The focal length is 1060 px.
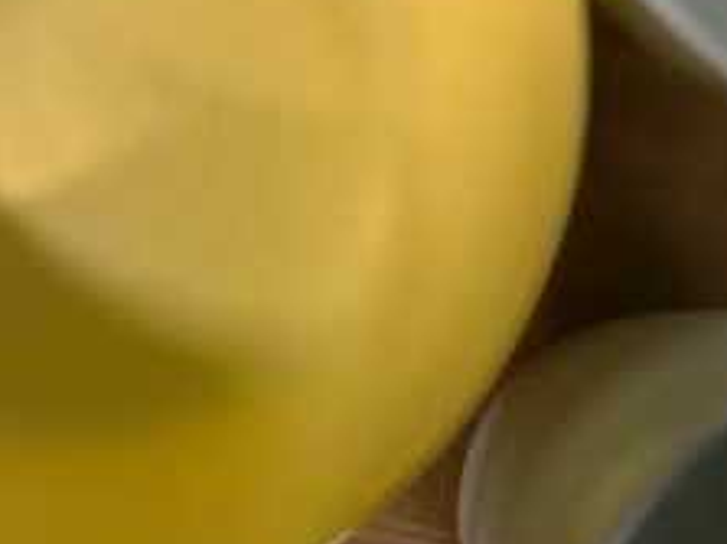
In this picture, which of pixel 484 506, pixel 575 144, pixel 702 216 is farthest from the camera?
pixel 702 216

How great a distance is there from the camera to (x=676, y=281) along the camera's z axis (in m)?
0.162

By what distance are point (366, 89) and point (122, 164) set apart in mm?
34

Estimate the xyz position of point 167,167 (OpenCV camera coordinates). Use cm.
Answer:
(-2.5, -1.4, 15.2)

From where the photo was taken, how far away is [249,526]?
0.406 feet

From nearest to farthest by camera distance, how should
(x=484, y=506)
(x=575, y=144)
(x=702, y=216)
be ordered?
1. (x=575, y=144)
2. (x=484, y=506)
3. (x=702, y=216)

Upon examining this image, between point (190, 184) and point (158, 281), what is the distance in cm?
1.4

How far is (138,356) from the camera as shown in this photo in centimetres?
15.3

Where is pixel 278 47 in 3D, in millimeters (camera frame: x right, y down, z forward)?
(-11, -30, 151)

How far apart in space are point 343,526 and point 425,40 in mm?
67

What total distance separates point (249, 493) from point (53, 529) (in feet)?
0.075

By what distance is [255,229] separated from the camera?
15.3cm

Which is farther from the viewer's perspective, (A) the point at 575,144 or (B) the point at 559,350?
(B) the point at 559,350

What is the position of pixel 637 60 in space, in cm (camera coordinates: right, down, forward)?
(4.2, -3.2, 15.8)

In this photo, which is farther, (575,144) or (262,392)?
(262,392)

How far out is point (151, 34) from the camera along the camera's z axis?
15.0 cm

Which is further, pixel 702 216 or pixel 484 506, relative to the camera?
pixel 702 216

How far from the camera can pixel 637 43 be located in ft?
0.517

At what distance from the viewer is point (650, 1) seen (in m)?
0.113

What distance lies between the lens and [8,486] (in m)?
0.142

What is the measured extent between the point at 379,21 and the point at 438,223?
0.098 feet

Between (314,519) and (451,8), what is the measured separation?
0.216 feet

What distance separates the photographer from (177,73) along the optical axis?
0.151 m
